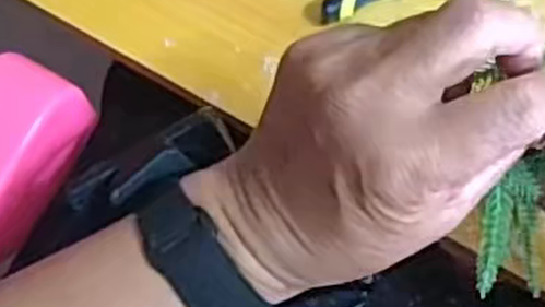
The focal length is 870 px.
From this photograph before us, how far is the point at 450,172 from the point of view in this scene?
278 millimetres

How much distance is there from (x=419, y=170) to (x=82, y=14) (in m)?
0.253

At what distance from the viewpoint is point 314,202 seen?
300 millimetres

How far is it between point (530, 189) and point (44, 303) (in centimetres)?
19.1

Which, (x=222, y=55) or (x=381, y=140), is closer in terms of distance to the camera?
(x=381, y=140)

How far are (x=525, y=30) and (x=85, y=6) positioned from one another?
256 mm

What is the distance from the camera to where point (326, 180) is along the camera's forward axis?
292 mm

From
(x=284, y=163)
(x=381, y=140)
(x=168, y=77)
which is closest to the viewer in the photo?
(x=381, y=140)

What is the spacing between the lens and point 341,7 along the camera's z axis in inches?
18.23

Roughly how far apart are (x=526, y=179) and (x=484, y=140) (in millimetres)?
73

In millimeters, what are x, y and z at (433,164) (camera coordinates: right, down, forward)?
(51, 3, 275)

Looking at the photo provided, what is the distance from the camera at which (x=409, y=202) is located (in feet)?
0.933

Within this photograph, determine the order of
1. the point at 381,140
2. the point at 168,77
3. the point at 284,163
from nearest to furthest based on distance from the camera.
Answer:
the point at 381,140, the point at 284,163, the point at 168,77

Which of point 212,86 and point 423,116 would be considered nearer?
point 423,116

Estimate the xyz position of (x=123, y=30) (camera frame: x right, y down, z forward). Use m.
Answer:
(-0.079, -0.066, 0.465)

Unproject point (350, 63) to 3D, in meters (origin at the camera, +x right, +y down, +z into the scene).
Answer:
(0.026, -0.030, 0.292)

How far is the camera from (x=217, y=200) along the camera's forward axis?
12.75 inches

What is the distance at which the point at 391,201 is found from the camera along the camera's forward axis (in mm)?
282

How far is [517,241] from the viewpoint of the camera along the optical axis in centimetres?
42.9

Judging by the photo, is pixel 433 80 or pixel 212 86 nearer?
pixel 433 80

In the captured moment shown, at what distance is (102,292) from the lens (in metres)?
0.323

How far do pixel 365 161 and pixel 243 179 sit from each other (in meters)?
0.061
